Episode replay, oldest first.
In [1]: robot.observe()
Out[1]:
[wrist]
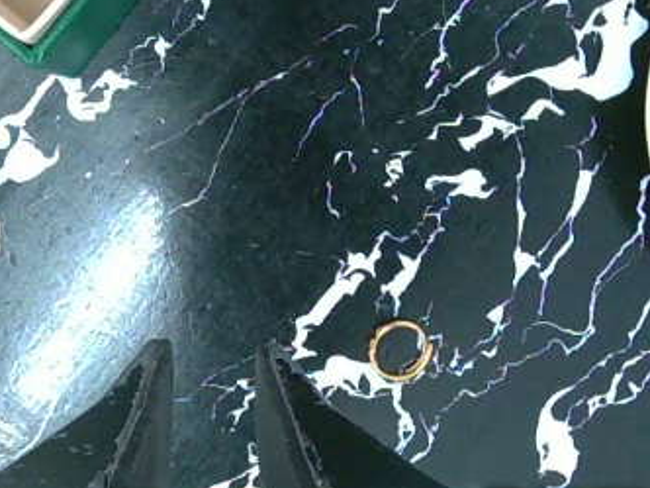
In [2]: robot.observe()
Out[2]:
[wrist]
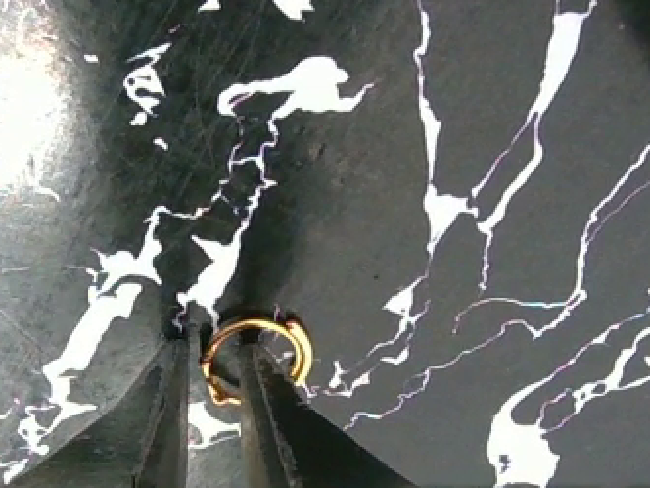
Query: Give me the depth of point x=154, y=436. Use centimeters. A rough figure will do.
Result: 9
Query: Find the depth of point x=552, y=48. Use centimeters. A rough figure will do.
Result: 13
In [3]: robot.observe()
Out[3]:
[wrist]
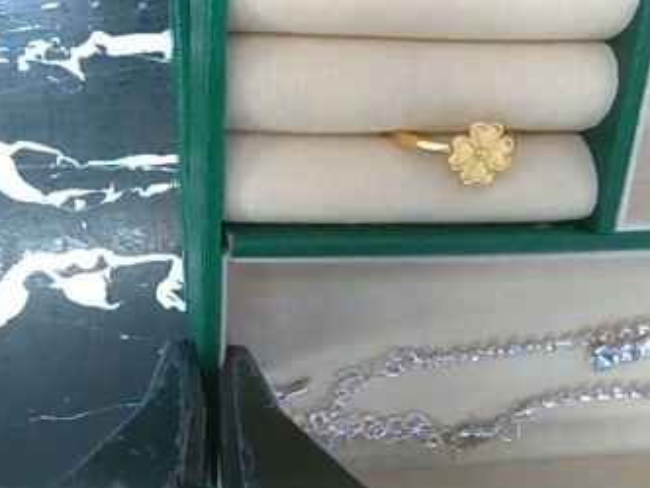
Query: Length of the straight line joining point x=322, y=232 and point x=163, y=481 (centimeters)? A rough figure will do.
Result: 5
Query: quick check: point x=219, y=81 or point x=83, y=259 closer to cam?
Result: point x=219, y=81
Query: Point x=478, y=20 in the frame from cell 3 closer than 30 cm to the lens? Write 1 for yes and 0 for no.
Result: 1
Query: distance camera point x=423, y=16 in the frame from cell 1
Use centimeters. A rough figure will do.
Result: 26
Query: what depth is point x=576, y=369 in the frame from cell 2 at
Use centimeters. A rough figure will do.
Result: 17
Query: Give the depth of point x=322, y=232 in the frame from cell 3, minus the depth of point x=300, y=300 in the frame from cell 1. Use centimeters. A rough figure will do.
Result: -15
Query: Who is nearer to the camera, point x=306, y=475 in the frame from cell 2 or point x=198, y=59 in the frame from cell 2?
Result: point x=306, y=475 in the frame from cell 2
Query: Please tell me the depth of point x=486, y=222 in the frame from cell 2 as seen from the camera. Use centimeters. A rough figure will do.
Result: 14
